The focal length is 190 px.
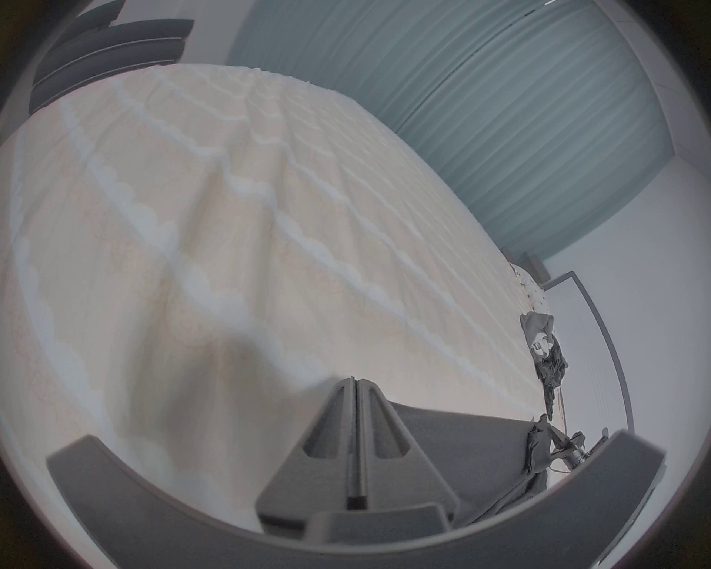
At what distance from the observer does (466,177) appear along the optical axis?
3.922ft

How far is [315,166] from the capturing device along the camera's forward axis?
19.6 centimetres

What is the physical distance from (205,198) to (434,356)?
224 millimetres

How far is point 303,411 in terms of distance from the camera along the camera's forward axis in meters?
0.085

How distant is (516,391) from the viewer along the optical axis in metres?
0.272

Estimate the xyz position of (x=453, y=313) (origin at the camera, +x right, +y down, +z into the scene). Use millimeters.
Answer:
(127, 37, 229)

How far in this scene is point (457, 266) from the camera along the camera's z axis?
1.057 feet

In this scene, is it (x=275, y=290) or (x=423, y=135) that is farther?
(x=423, y=135)

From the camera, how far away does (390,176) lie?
0.335 meters

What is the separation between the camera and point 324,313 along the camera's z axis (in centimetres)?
12.1

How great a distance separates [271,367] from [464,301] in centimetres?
28.0

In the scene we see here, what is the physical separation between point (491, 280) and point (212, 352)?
1.981 ft

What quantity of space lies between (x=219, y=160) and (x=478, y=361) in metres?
0.354

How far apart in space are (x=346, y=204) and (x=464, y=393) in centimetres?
23.9

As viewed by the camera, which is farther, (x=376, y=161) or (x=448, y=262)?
(x=376, y=161)

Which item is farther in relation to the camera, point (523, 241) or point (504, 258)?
point (523, 241)

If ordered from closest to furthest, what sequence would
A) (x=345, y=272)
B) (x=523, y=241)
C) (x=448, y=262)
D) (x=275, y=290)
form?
(x=275, y=290) < (x=345, y=272) < (x=448, y=262) < (x=523, y=241)

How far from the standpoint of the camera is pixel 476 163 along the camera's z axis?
1099 millimetres

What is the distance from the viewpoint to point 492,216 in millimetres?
1318

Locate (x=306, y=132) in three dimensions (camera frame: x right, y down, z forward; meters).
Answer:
(-0.071, -0.227, 0.235)

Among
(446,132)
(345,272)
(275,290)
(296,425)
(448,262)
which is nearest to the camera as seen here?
(296,425)

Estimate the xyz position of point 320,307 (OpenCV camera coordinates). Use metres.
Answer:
(-0.022, 0.014, 0.121)

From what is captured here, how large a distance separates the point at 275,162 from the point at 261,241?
97 mm
